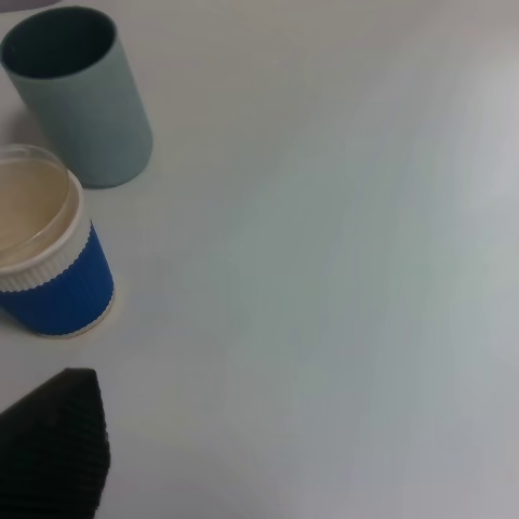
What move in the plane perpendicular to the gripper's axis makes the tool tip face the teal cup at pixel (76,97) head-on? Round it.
left by 16cm, then up by 2cm
